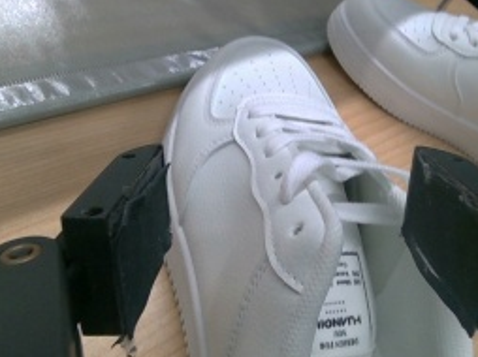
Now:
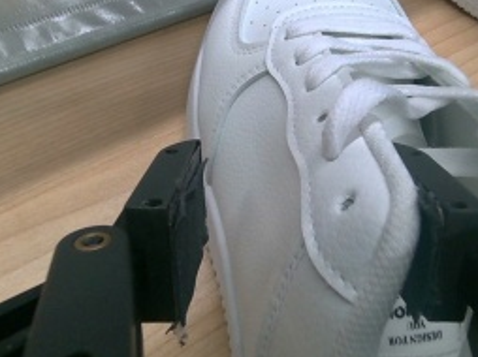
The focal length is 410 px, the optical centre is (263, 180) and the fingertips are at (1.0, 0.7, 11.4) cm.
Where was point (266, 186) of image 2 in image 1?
[232, 224]
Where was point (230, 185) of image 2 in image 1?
[200, 224]
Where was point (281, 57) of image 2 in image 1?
[245, 131]
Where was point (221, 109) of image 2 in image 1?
[195, 166]
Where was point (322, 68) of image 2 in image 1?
[277, 142]
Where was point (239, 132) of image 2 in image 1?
[210, 185]
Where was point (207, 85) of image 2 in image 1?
[183, 147]
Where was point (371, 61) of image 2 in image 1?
[311, 139]
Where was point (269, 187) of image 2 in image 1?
[235, 224]
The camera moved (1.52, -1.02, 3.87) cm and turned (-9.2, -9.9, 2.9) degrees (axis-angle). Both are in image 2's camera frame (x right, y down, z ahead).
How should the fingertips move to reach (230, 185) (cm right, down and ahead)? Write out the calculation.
In image 1: (200, 224)
Lens distortion: small
Without the rotation = (200, 224) rotated by (9.2, 9.9, -2.9) degrees = (272, 159)
Parallax in x = 272 - 230 = 42 px
Pixels from centre = 272 - 263 = 9 px
Depth = (focal length * move right - pixels from centre * move ahead) / parallax = (410 * 1.52 - 9 * 3.87) / 42 = (623.2 - 34.83) / 42 = 588.37 / 42 = 14.0 cm
Right of the camera = (x - centre x) * depth / focal length = (230 - 263) * 14.0 / 410 = -1.1 cm
Down from the camera = (y - centre y) * depth / focal length = (185 - 180) * 14.0 / 410 = 0.2 cm
Offset = (right, down, depth) - fingertips = (-1.1, 0.2, 14.0) - (1.0, 0.7, 11.4) = (-2.1, -0.5, 2.6) cm
Between the fingers? no
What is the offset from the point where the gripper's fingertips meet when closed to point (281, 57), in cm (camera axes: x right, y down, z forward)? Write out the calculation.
In image 1: (245, 131)
Lens distortion: small
Without the rotation = (245, 131) rotated by (9.2, 9.9, -2.9) degrees = (313, 61)
Parallax in x = 313 - 281 = 32 px
Pixels from centre = 313 - 263 = 50 px
Depth = (focal length * move right - pixels from centre * move ahead) / parallax = (410 * 1.52 - 50 * 3.87) / 32 = (623.2 - 193.5) / 32 = 429.7 / 32 = 13.4 cm
Right of the camera = (x - centre x) * depth / focal length = (281 - 263) * 13.4 / 410 = 0.6 cm
Down from the camera = (y - centre y) * depth / focal length = (57 - 180) * 13.4 / 410 = -4.0 cm
Offset = (right, down, depth) - fingertips = (0.6, -4.0, 13.4) - (1.0, 0.7, 11.4) = (-0.4, -4.7, 2.0) cm
Between the fingers? no
